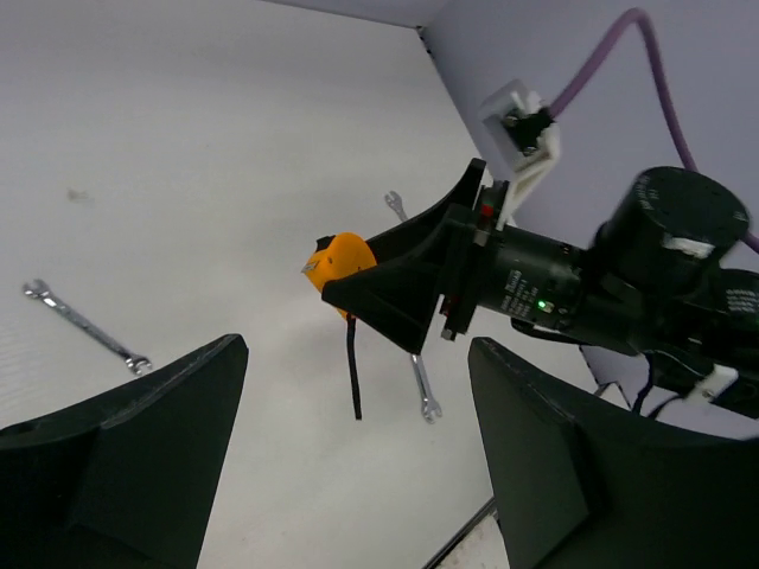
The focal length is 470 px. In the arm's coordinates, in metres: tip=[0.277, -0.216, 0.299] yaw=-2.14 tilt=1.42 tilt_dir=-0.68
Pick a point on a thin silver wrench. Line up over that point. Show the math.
Thin silver wrench: at (36, 289)
Where the gripper would land: (152, 456)
Offset right in the picture: about -0.109 m
Offset up in the picture: about 0.109 m
Picture right, in the arm's axes = (cos(yaw), sin(yaw)) = (cos(-2.14), sin(-2.14)) = (-0.539, -0.842)
Picture up, in the arm's axes = (-sin(yaw), cos(yaw)) = (0.842, -0.539)
Move = offset right * picture right + offset up * picture up = -0.109 * (-0.539, -0.842) + 0.109 * (0.842, -0.539) = (0.151, 0.033) m
Target = tip + move = (0.277, -0.216) + (0.151, 0.033) = (0.428, -0.183) m
Length of the move = sqrt(0.151^2 + 0.033^2) = 0.155 m
Lined up before the move (within 0.02 m)? 0.155 >= 0.02, so no
